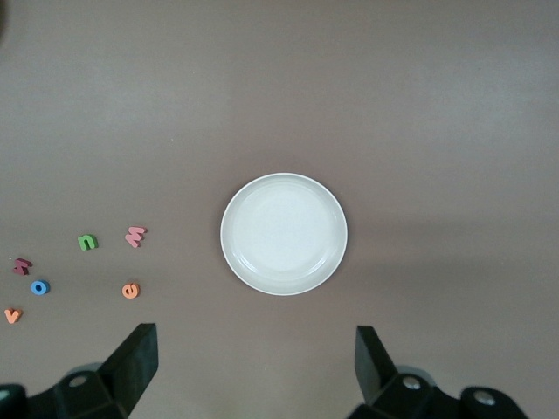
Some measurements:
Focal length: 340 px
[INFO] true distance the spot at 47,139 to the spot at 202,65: 0.271m
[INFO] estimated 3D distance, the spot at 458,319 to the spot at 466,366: 0.093m
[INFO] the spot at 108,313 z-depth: 0.582m
